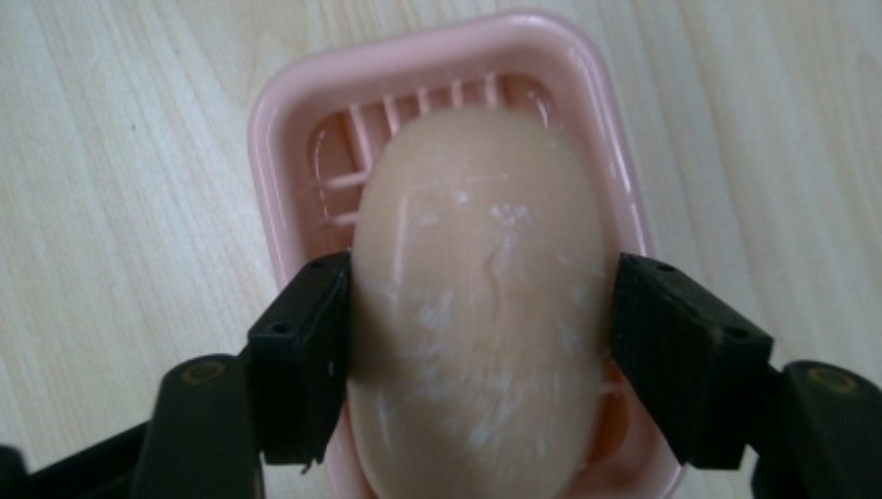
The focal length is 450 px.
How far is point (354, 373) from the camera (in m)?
0.083
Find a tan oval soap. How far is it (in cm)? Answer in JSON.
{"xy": [479, 285], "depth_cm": 7.4}
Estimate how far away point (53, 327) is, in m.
0.133
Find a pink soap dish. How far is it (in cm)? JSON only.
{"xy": [512, 59], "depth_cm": 10.6}
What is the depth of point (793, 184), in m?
0.139
